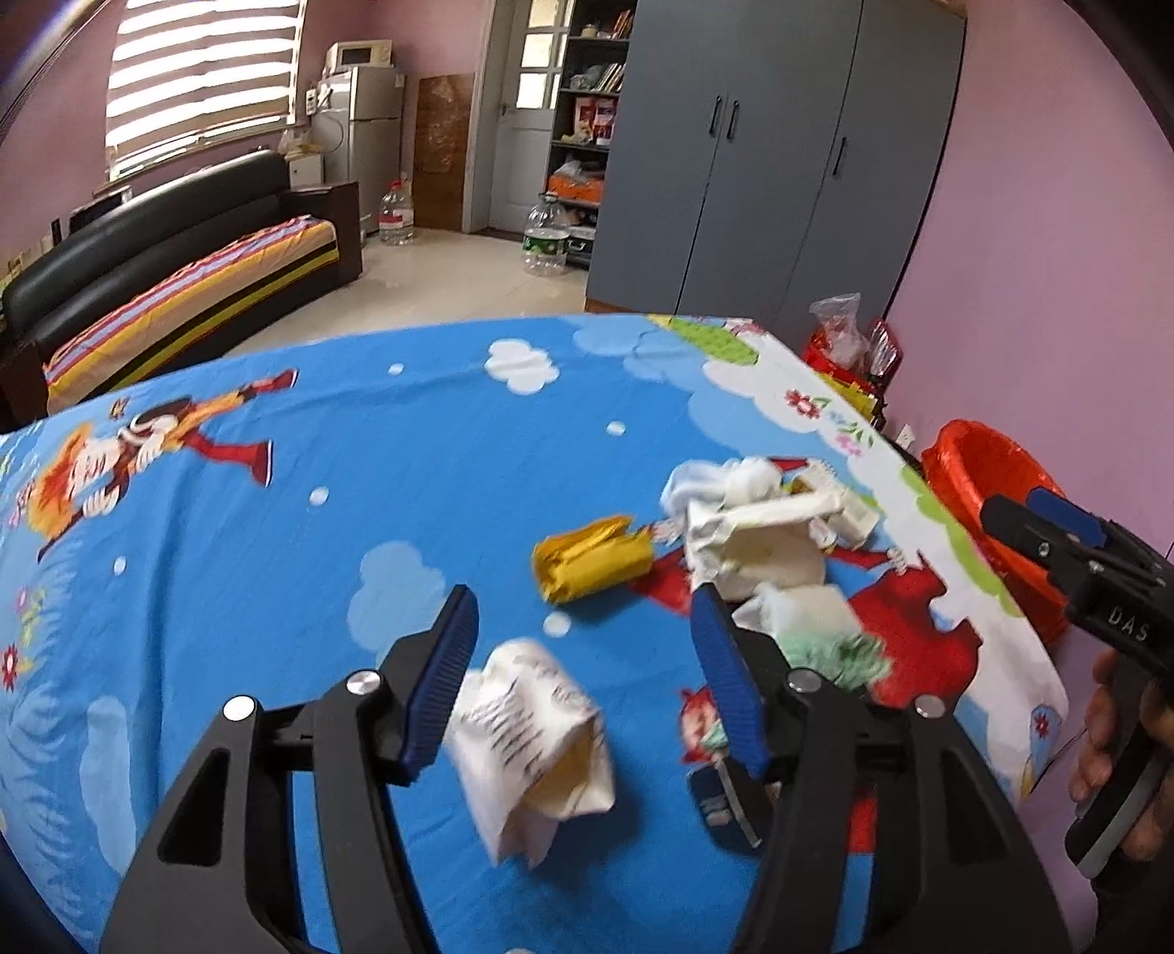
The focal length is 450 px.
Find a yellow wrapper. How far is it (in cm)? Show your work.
Position in the image: (591, 558)
Opposite edges: (535, 578), (652, 537)
Apparent size = sqrt((652 - 535)**2 + (578 - 537)**2) = 124 px
True size ~ 6.2 cm
Distance = focal length * true size / apparent size = 450 * 6.2 / 124 = 22.5 cm
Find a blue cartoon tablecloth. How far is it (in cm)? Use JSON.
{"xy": [367, 470], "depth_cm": 26.5}
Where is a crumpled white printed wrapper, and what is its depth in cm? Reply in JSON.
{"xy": [533, 734], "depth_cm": 12.0}
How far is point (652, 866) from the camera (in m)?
0.132
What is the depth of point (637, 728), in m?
0.178
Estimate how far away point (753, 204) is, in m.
1.338
